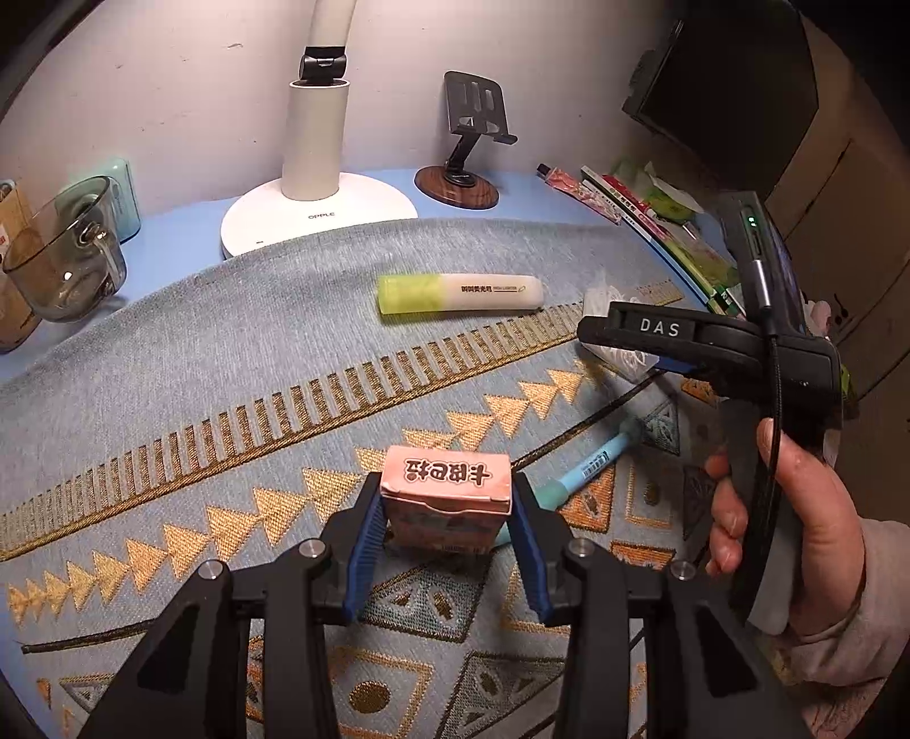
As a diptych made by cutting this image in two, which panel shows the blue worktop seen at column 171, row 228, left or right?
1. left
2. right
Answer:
1
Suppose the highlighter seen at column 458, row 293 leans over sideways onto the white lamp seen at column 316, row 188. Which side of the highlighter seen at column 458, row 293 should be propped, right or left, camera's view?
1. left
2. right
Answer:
1
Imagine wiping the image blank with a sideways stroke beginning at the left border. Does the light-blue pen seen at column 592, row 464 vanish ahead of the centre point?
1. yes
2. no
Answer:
2
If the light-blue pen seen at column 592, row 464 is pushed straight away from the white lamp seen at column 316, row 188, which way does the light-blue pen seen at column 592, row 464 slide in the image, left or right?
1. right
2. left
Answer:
1
